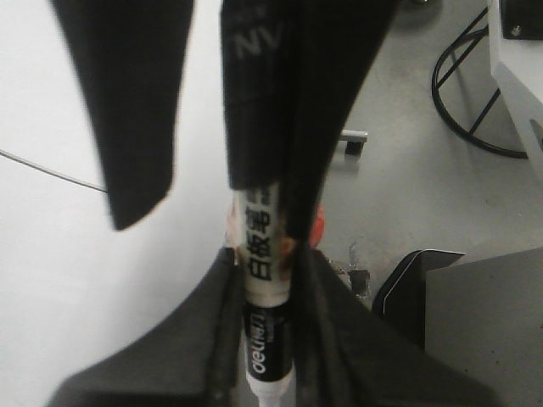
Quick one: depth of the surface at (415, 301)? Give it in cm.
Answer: Approximately 97.6 centimetres.
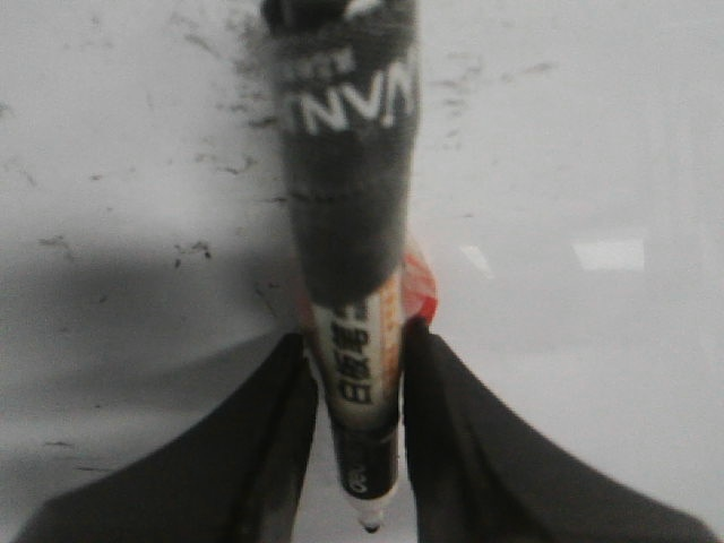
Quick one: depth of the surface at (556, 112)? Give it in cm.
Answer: Approximately 10.7 centimetres.
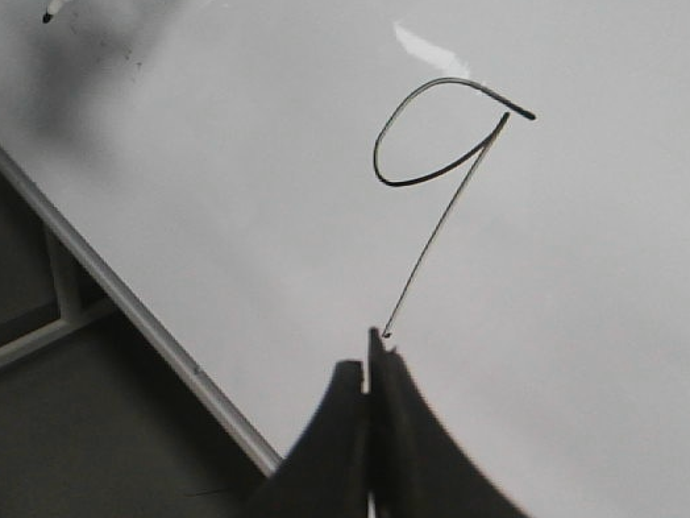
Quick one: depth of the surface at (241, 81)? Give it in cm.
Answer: Approximately 49.1 centimetres.
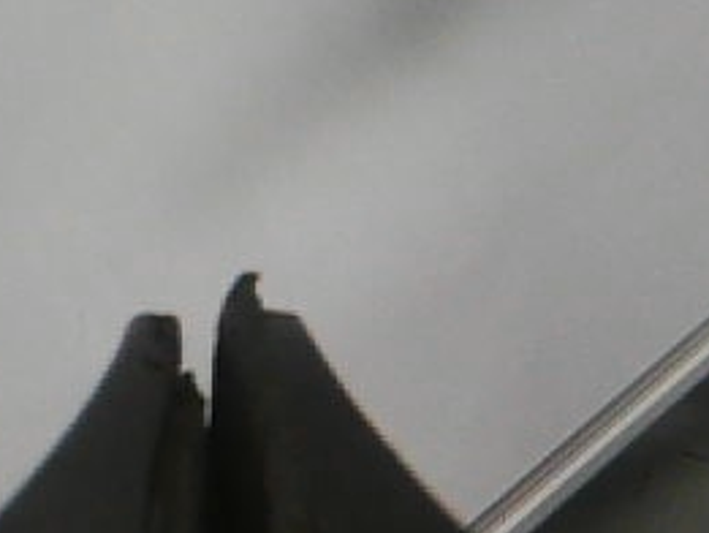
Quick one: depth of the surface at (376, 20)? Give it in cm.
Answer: Approximately 42.7 centimetres.
